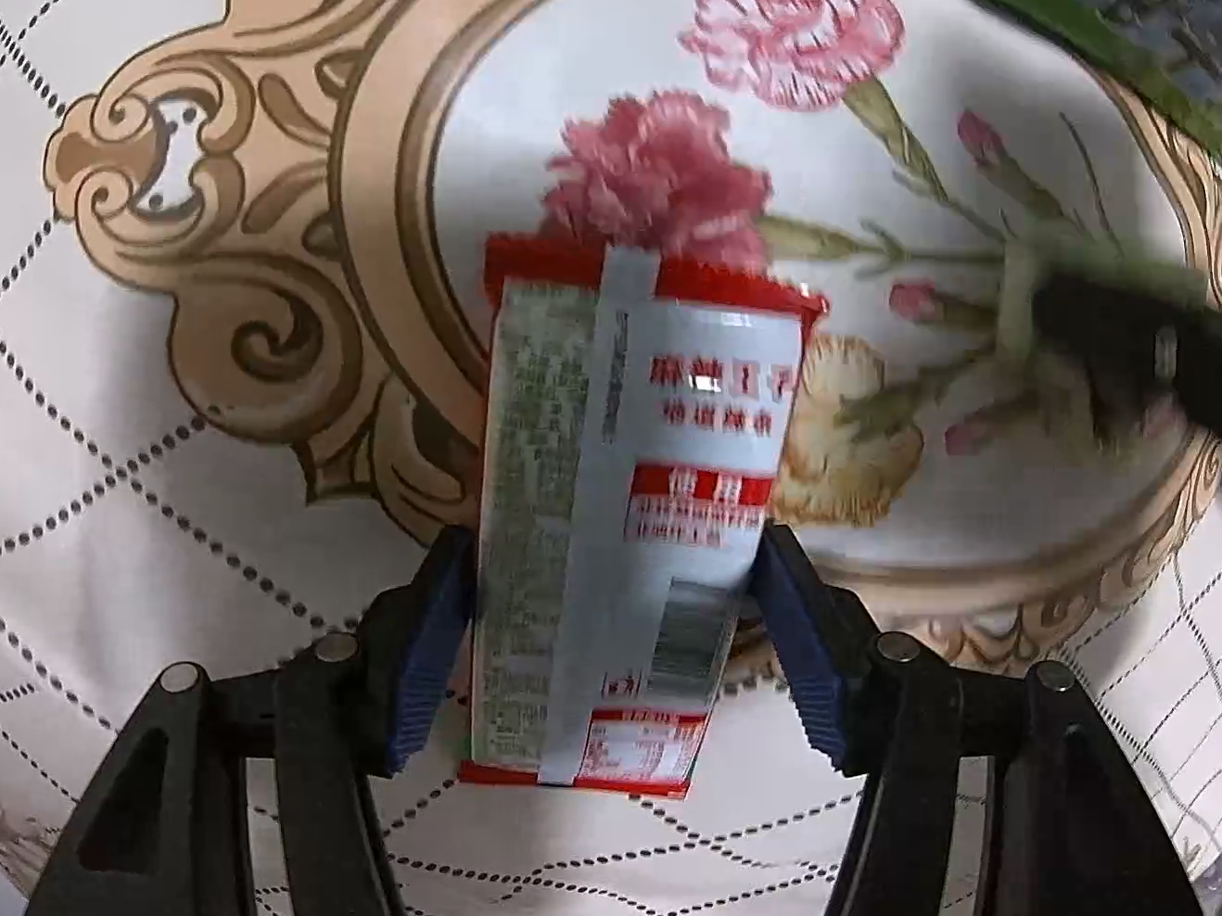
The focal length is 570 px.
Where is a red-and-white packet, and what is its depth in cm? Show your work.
Pixel: (642, 377)
Endpoints: (482, 507), (761, 528)
Apparent size = √((761 − 482)² + (528 − 507)²) = 280 px
Actual size ≈ 5.5 cm
Distance from the camera = focal length × actual size ÷ apparent size = 570 × 5.5 ÷ 280 = 11.2 cm
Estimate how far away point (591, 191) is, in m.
0.12
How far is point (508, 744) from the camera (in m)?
0.12
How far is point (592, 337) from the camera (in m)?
0.10
